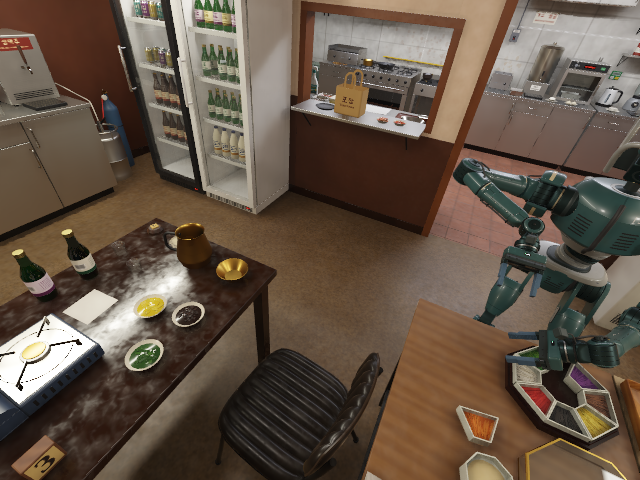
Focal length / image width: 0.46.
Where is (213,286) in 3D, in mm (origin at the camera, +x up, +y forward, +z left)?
(-185, 1214, 425)

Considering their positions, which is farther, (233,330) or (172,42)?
(172,42)

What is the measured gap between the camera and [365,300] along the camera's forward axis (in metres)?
2.200

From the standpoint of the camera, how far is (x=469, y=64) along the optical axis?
2050mm

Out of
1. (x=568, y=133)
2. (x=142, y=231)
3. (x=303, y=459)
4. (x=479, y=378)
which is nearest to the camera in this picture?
(x=479, y=378)

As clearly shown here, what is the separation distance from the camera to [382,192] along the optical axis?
9.311 ft

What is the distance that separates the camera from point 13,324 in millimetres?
1014

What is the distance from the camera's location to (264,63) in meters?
2.256

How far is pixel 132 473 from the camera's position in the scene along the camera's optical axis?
132.2 cm

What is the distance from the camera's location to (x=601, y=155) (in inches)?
161.30

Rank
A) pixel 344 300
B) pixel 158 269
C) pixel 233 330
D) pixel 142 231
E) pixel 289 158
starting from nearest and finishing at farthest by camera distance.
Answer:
pixel 158 269 → pixel 142 231 → pixel 233 330 → pixel 344 300 → pixel 289 158

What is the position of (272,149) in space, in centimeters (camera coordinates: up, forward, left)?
(81.6, 274.7, 42.8)

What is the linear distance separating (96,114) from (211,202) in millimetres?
1526

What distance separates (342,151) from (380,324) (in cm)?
158.6

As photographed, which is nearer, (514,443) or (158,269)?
(514,443)

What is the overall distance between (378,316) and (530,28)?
473.0 cm

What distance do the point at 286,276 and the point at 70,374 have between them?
1.529 meters

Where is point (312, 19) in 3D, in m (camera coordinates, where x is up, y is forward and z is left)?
(1.749, 2.417, 0.060)

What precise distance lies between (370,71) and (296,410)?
15.863ft

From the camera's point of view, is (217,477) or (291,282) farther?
(291,282)

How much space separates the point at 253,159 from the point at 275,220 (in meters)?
0.610

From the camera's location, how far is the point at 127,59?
8.298 ft

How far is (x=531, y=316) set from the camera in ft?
7.258
